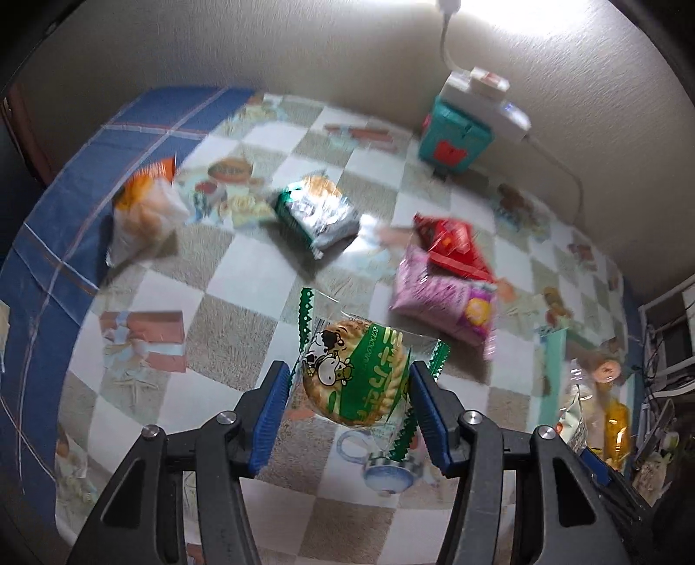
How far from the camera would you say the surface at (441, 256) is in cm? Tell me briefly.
It's roughly 21.4 cm from the lens.

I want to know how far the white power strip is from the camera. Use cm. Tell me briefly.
Around 22.4 cm.

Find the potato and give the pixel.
I don't see any potato in this image.

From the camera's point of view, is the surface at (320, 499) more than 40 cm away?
No.

